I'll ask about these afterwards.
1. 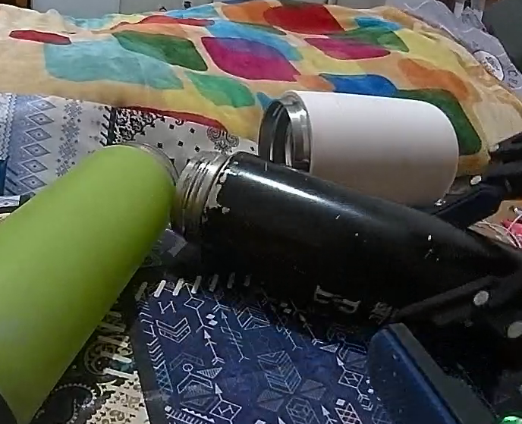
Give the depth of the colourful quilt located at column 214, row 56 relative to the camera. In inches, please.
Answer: 28.7
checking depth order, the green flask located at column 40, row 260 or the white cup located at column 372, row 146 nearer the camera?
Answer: green flask
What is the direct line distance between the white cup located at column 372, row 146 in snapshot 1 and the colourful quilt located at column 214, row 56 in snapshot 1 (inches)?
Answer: 19.9
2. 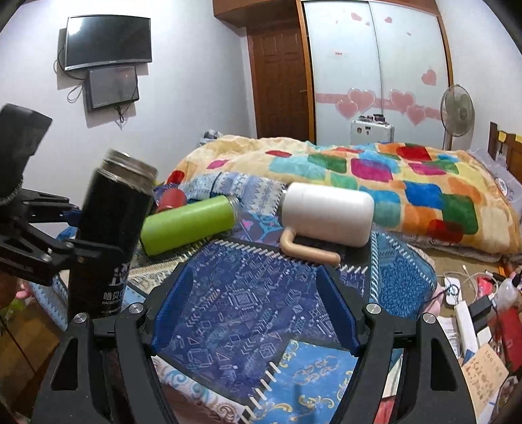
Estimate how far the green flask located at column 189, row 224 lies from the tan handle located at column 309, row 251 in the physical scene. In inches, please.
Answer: 7.3
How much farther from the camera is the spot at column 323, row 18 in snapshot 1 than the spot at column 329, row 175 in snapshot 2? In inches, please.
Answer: 17.0
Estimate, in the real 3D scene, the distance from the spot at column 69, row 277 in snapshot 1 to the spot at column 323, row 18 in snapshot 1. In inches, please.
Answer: 41.2
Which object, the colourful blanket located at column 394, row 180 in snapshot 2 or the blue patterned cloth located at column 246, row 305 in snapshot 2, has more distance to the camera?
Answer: colourful blanket
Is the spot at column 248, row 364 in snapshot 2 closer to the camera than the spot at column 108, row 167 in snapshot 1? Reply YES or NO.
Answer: YES
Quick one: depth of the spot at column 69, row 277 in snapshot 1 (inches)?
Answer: 6.5
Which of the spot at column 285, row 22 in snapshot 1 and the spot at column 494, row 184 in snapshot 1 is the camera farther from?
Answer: spot at column 285, row 22 in snapshot 1
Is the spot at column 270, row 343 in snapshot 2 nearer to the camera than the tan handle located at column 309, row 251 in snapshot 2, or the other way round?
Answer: spot at column 270, row 343 in snapshot 2
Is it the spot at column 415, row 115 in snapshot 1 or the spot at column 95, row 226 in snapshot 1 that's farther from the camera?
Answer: spot at column 415, row 115 in snapshot 1
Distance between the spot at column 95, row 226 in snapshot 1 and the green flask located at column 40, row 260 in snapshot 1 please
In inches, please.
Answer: 1.4
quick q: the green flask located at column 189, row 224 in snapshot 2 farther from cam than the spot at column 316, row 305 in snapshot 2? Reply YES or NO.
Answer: YES
